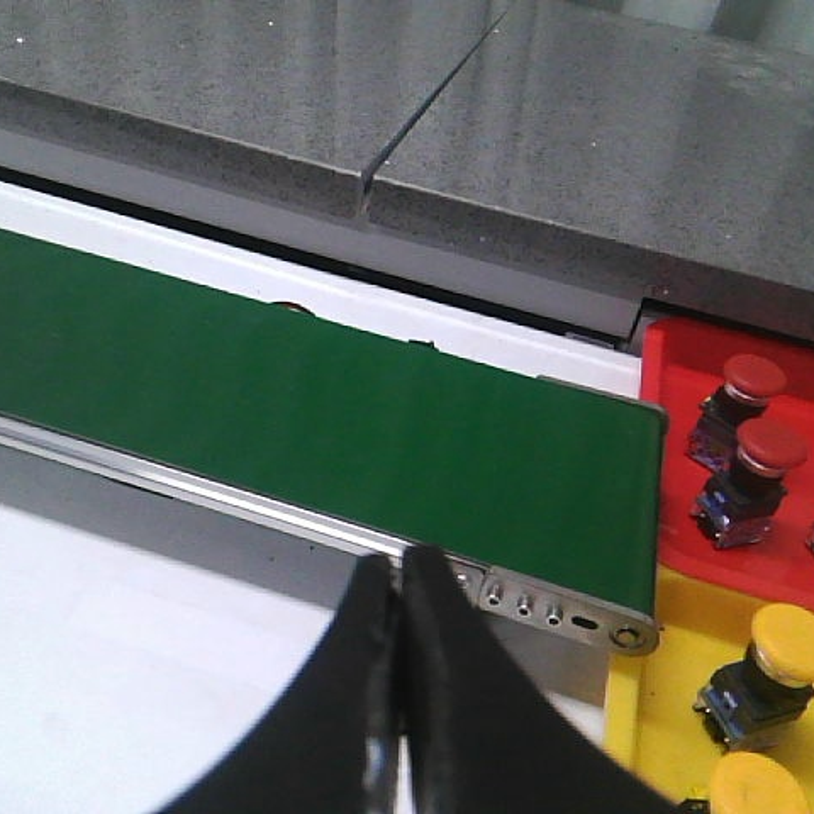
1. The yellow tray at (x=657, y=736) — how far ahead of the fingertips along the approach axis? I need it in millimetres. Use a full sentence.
The along-axis distance from the fingertips to the yellow tray at (x=657, y=736) works out to 224 millimetres.
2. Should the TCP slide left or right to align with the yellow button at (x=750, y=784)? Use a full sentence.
To reach the yellow button at (x=750, y=784), the hand has to go right.
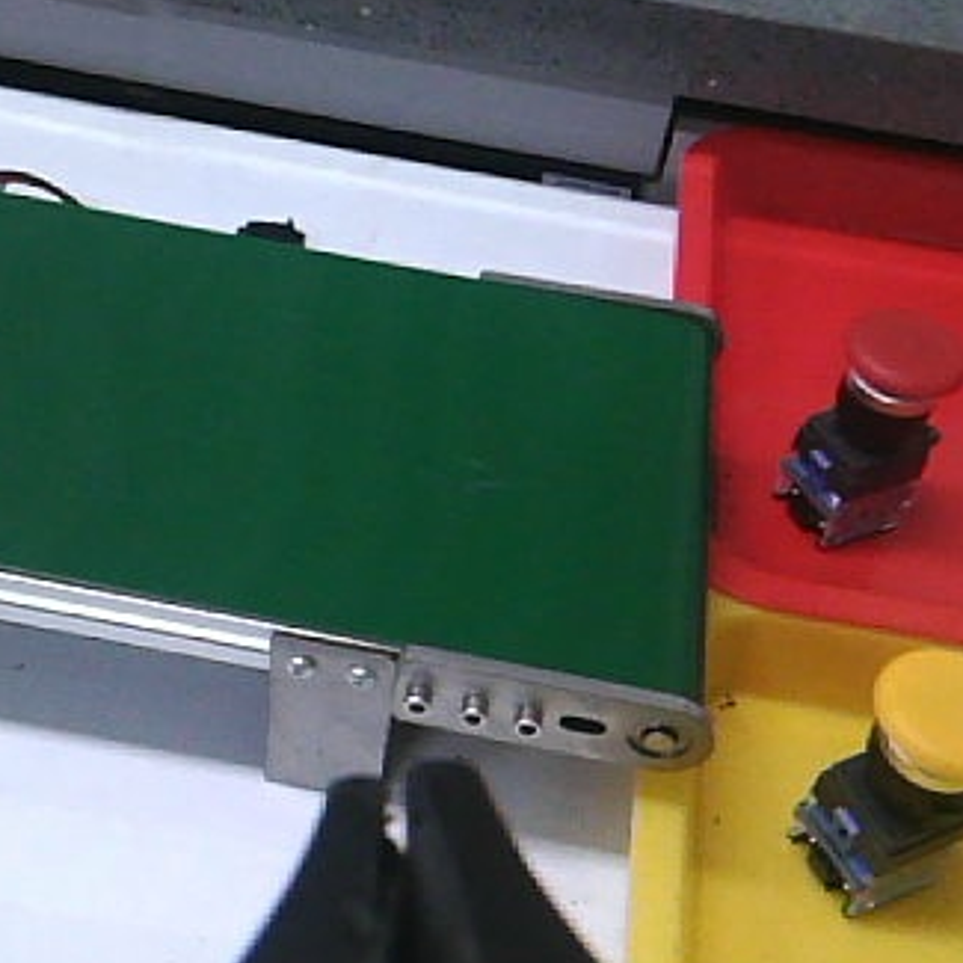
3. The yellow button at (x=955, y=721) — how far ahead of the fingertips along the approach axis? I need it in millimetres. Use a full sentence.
The along-axis distance from the fingertips to the yellow button at (x=955, y=721) works out to 216 millimetres.
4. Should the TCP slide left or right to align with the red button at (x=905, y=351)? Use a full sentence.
To reach the red button at (x=905, y=351), the hand has to go right.
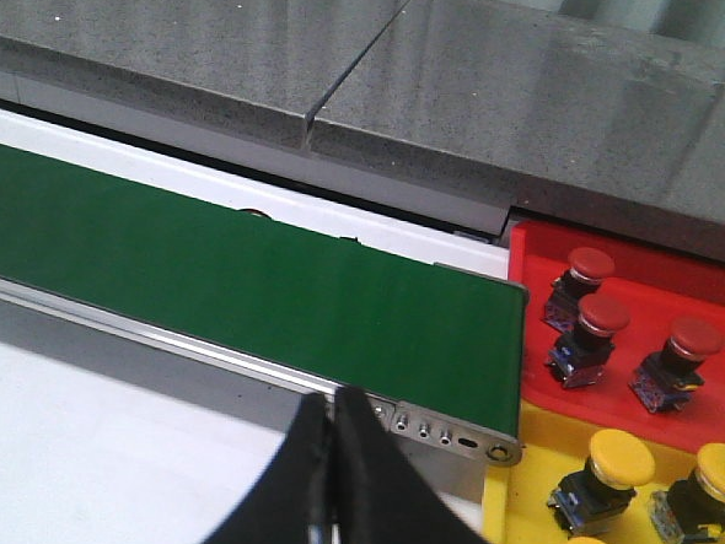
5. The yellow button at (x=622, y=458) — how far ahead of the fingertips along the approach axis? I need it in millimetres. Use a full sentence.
The along-axis distance from the fingertips to the yellow button at (x=622, y=458) works out to 202 millimetres.
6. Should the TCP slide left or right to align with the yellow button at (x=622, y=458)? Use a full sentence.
To reach the yellow button at (x=622, y=458), the hand has to go right.
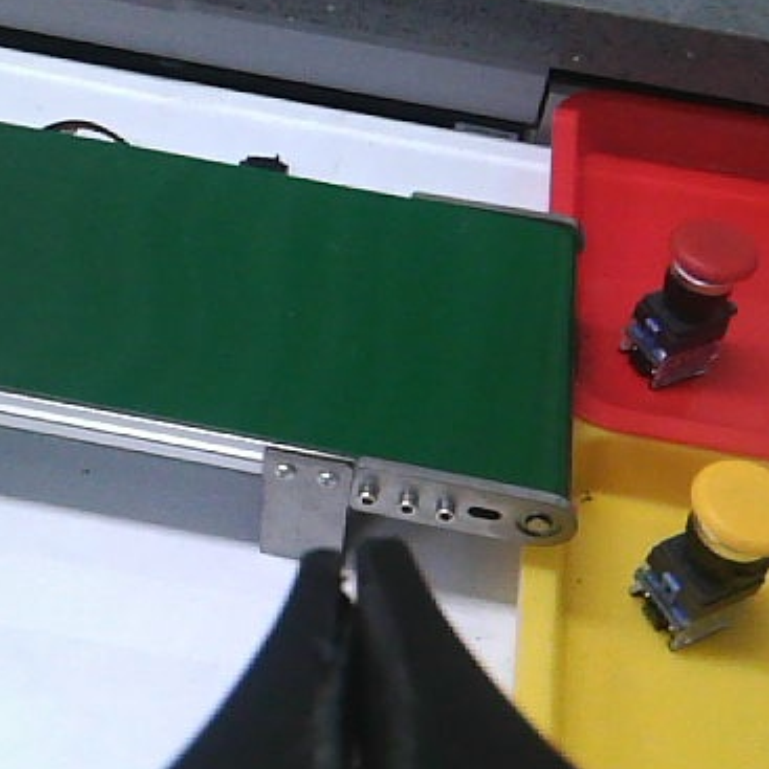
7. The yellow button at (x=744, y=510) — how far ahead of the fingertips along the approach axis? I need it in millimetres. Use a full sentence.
The along-axis distance from the fingertips to the yellow button at (x=744, y=510) works out to 215 millimetres.
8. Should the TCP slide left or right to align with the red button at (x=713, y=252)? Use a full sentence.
To reach the red button at (x=713, y=252), the hand has to go right.
